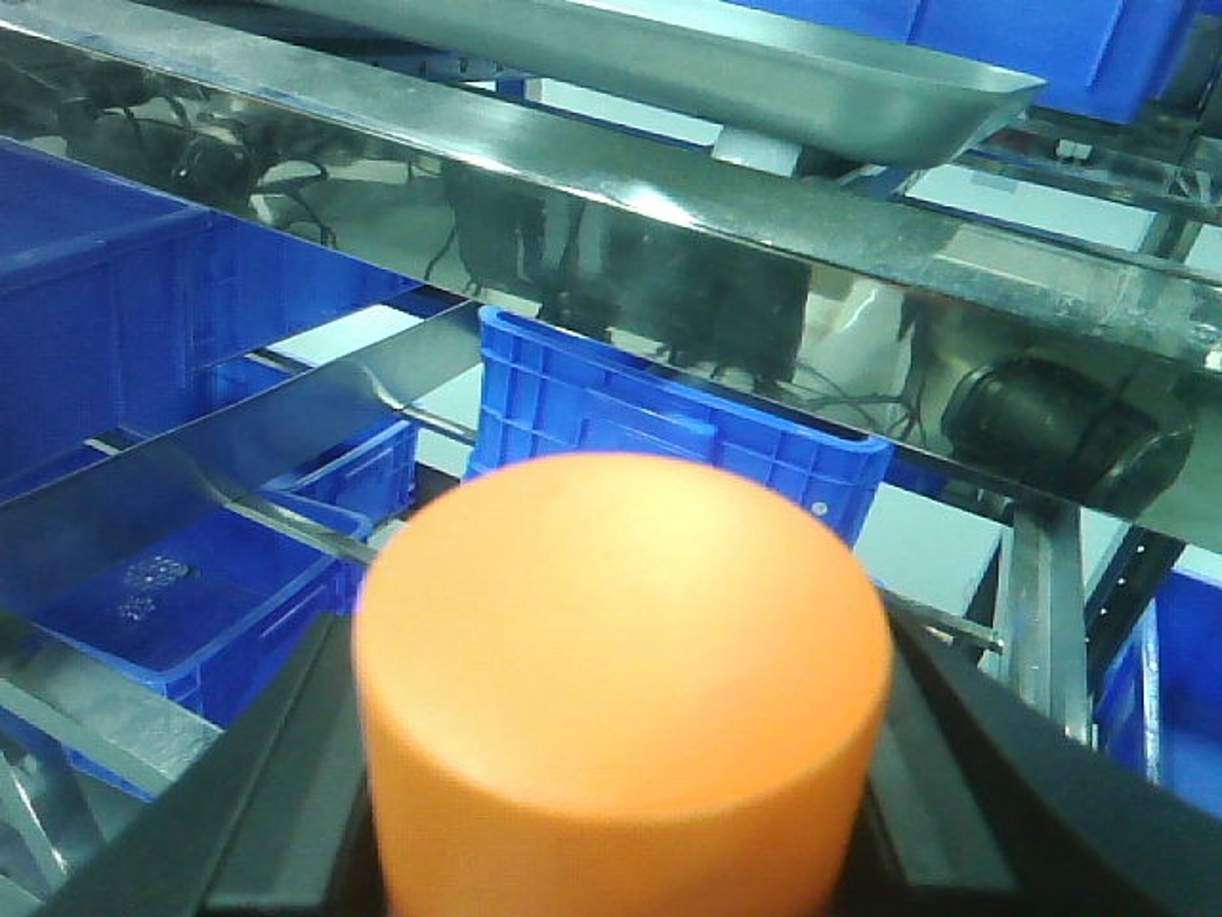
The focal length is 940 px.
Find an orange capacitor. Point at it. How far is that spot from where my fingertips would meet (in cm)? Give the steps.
Where the fingertips would meet: pixel (613, 662), depth: about 12.0 cm
Orange capacitor: pixel (621, 660), depth: about 7.8 cm
Ahead = object depth - fingertip depth = 7.8 - 12.0 = -4.2 cm
Right of the fingertips: about 0.1 cm
Down from the fingertips: about -1.1 cm
Total distance = sqrt(ahead^2 + right^2 + down^2) = sqrt((-4.2)^2 + 0.1^2 + (-1.1)^2) = 4.3 cm
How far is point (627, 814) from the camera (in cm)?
7.0
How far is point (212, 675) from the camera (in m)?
0.778
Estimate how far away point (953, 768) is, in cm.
10.2
